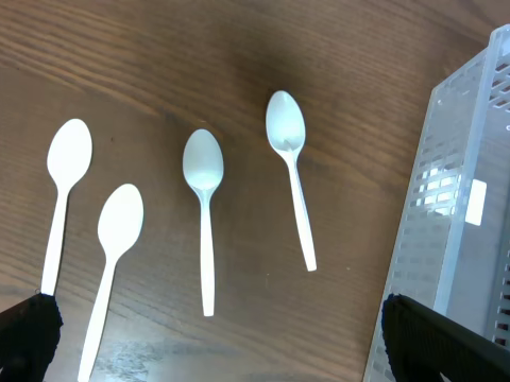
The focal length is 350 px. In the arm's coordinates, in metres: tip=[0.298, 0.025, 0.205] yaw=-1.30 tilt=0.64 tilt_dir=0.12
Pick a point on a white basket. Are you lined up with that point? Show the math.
White basket: at (473, 263)
Spot straight below the gripper: (188, 272)
Offset right in the picture ≈ 0.274 m
Offset up in the picture ≈ 0.007 m
Picture right, in the arm's axes = (cos(yaw), sin(yaw)) = (cos(-1.30), sin(-1.30)) = (0.267, -0.964)
Picture up, in the arm's axes = (-sin(yaw), cos(yaw)) = (0.964, 0.267)
Move = offset right · picture right + offset up · picture up = 0.274 · (0.267, -0.964) + 0.007 · (0.964, 0.267) = (0.080, -0.262) m
Target = tip + move = (0.298, 0.025) + (0.080, -0.262) = (0.378, -0.237) m
Distance to move = √(0.080² + (-0.262)²) = 0.274 m
Lined up (within 0.02 m)? 0.274 ≥ 0.02, so no
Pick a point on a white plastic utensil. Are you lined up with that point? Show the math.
White plastic utensil: at (204, 160)
Spot straight below the gripper: (188, 272)
Offset right in the picture ≈ 0.013 m
Offset up in the picture ≈ 0.100 m
Picture right, in the arm's axes = (cos(yaw), sin(yaw)) = (cos(-1.30), sin(-1.30)) = (0.267, -0.964)
Picture up, in the arm's axes = (-sin(yaw), cos(yaw)) = (0.964, 0.267)
Move = offset right · picture right + offset up · picture up = 0.013 · (0.267, -0.964) + 0.100 · (0.964, 0.267) = (0.100, 0.014) m
Target = tip + move = (0.298, 0.025) + (0.100, 0.014) = (0.398, 0.039) m
Distance to move = √(0.100² + 0.014²) = 0.101 m
Lined up (within 0.02 m)? 0.101 ≥ 0.02, so no
